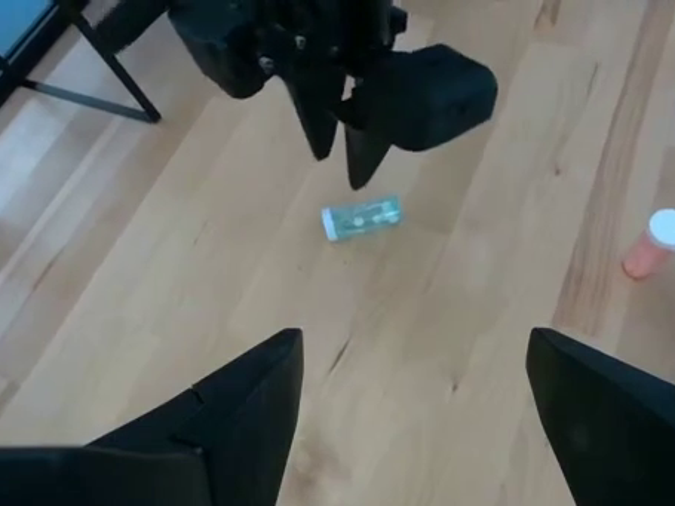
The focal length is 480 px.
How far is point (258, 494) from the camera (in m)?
0.08
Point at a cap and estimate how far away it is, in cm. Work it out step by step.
Position in the image: (669, 223)
Edge pixels: (672, 209), (672, 250)
Size in the image = 250 - 209 = 41 px
Real size: about 2.7 cm
Depth = focal length * real size / size in the image = 480 * 2.7 / 41 = 31.6 cm
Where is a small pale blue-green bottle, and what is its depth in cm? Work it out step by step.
Position in the image: (353, 220)
Edge pixels: (324, 225), (400, 212)
Size in the image = sqrt((400 - 324)^2 + (225 - 212)^2) = 77 px
Real size: about 6.5 cm
Depth = focal length * real size / size in the image = 480 * 6.5 / 77 = 40.5 cm
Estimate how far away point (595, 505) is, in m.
0.08
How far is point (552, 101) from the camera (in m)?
0.43
